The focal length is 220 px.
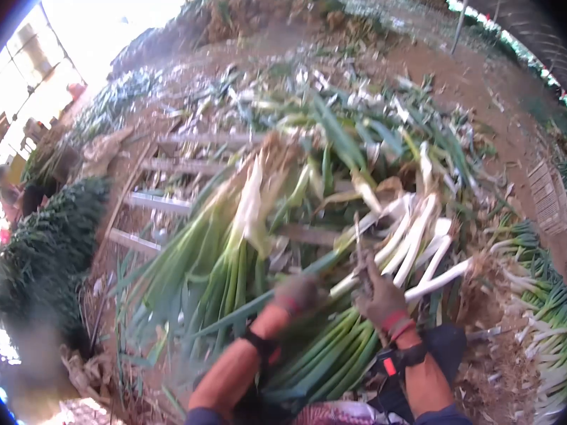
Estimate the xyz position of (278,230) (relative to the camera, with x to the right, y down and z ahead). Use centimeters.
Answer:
(-1.8, 6.6, 81.6)

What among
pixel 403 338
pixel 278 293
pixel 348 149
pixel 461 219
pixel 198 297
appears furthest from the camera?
pixel 461 219

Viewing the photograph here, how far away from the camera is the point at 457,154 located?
913 mm

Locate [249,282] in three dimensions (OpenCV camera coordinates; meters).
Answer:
(-0.095, 0.191, 0.574)

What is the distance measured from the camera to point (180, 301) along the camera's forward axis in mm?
524

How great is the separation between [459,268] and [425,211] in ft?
0.608

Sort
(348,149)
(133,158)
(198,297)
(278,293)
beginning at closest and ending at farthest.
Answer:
(278,293)
(198,297)
(348,149)
(133,158)

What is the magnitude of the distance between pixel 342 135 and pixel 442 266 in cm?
64.6

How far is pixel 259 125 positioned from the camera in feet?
3.658

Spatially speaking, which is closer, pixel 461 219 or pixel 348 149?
pixel 348 149

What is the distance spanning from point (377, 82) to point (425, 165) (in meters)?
1.126

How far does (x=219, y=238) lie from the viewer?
58.0 cm

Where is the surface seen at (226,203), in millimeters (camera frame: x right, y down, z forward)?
(-171, -27, 637)

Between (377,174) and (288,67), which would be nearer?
(377,174)

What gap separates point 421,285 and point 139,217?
55.77 inches

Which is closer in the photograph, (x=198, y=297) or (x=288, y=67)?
(x=198, y=297)

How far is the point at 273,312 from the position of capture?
36.2 centimetres

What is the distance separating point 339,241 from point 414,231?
0.211 m

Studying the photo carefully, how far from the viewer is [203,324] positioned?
49.8cm

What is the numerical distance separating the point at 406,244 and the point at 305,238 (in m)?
0.286

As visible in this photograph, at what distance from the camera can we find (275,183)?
0.647 meters

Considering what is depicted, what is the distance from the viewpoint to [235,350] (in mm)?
301

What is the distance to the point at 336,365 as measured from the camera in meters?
0.417
